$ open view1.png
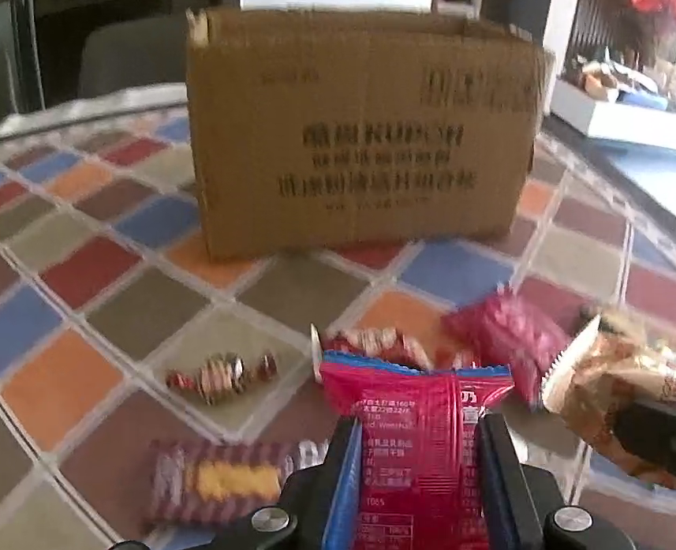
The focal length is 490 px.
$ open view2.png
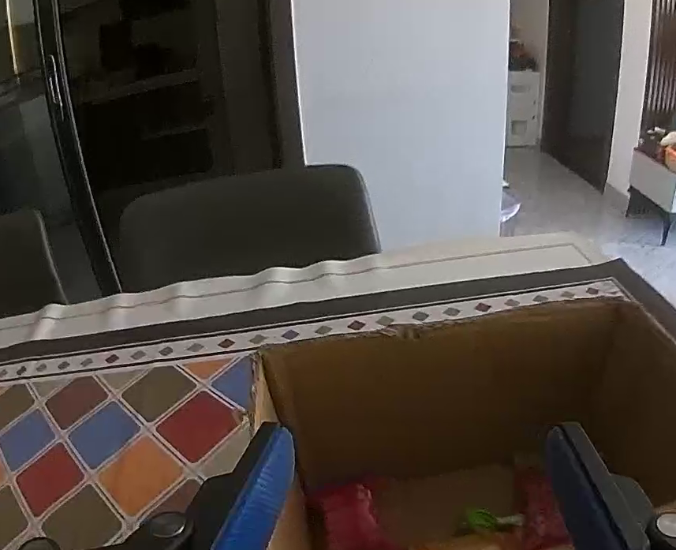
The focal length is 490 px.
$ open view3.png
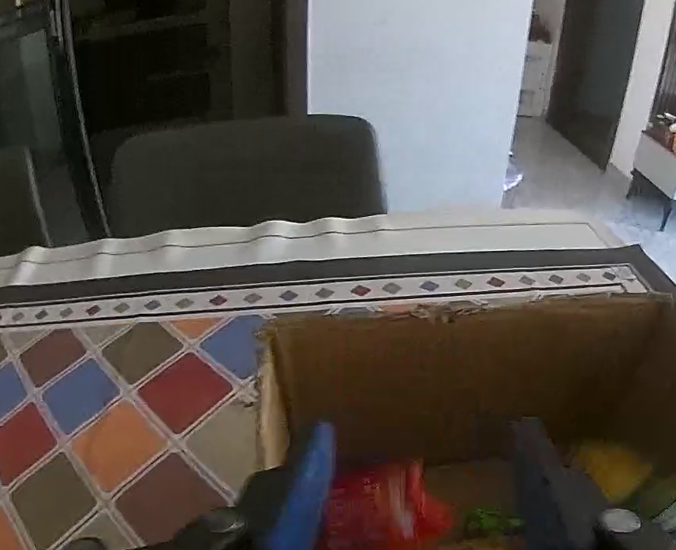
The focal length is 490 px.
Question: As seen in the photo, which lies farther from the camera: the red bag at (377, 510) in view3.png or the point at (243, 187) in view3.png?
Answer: the point at (243, 187) in view3.png

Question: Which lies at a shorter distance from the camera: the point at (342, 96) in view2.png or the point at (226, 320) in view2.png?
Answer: the point at (226, 320) in view2.png

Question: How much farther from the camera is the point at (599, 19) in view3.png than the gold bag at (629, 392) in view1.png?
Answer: 243.8 cm

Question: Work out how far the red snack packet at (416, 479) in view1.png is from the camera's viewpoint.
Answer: ~11.0 cm

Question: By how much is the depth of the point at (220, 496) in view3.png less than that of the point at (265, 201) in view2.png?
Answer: 36.2 cm

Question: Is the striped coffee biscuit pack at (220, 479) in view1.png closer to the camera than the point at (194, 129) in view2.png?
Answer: yes

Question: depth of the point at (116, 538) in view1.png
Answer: ~17.8 cm

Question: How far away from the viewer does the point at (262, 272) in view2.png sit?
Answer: ~65.2 cm

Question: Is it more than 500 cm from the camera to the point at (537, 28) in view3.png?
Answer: no

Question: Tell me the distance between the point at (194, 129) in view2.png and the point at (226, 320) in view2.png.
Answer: ~284.9 cm

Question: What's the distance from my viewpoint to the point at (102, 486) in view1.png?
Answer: ~19.8 cm

